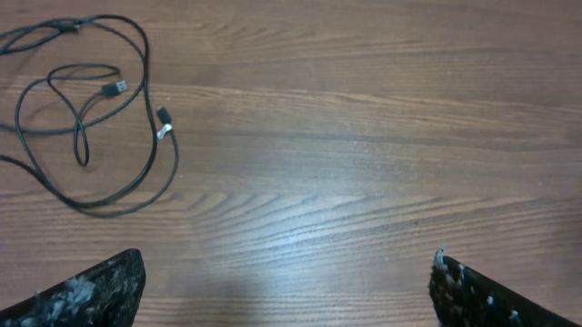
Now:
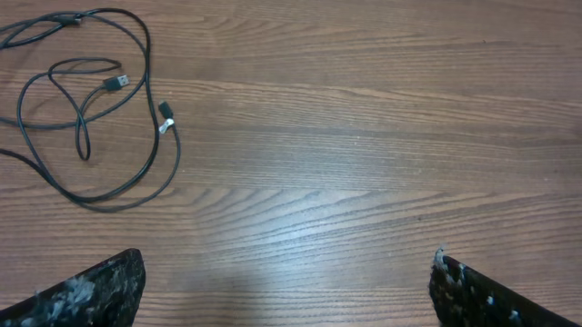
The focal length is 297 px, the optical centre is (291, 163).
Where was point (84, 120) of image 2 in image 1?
[82, 125]
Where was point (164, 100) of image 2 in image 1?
[162, 105]
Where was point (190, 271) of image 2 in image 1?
[188, 276]
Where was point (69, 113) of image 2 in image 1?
[67, 118]
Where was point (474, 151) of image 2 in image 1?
[469, 155]
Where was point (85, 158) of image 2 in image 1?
[83, 164]
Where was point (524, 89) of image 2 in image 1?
[518, 94]
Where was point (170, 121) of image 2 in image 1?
[168, 126]
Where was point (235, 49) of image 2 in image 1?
[232, 55]
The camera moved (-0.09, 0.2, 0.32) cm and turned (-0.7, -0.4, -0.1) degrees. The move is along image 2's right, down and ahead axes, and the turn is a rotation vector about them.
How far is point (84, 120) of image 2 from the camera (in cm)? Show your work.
Same point in image 1: (82, 125)
Lens distortion: small
With the camera's turn undone = (82, 125) rotated by (0.7, 0.4, 0.1) degrees = (85, 121)
Shift in x = 85 - 84 = 1 px, too small to triangulate
Depth ≈ 38.3 cm
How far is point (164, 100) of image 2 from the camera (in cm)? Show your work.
Same point in image 1: (162, 105)
Lens distortion: small
With the camera's turn undone = (162, 105) rotated by (0.7, 0.4, 0.1) degrees = (164, 101)
Shift in y = 101 - 100 = 1 px, too small to triangulate
Depth ≈ 40.8 cm
